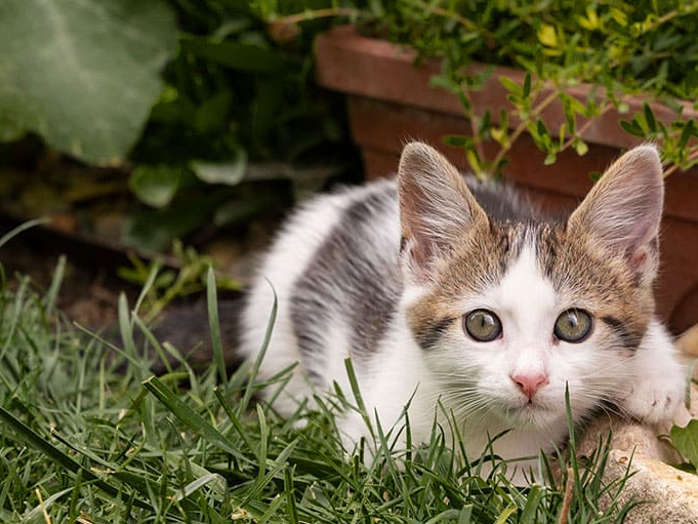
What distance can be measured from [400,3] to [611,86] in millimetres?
683

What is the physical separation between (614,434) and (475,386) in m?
0.27

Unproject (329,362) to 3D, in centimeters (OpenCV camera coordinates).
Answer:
(-4, 21, 326)

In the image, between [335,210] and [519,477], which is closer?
[519,477]

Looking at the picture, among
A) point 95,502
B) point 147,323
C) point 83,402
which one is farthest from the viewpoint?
point 147,323

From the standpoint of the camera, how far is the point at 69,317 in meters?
4.01

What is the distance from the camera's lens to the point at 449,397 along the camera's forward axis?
2.79 m

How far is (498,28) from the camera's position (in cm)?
367

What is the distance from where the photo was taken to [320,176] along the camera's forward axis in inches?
170

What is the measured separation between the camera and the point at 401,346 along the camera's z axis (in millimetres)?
2957

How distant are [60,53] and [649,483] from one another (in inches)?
88.3

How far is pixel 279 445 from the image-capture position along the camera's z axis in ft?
8.87

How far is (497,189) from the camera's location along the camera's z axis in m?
3.33

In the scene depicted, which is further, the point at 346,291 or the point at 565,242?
the point at 346,291

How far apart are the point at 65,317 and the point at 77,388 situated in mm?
537

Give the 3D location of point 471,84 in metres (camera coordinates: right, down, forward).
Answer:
(0.28, -0.40, 3.49)

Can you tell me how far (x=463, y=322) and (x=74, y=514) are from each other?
733 mm

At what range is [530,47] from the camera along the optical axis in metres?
3.40

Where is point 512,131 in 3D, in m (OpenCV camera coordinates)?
(0.39, -0.31, 3.66)

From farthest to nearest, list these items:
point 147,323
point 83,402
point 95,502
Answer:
point 147,323 → point 83,402 → point 95,502

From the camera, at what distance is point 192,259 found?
160 inches

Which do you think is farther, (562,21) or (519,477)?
(562,21)

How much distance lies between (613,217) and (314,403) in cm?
81
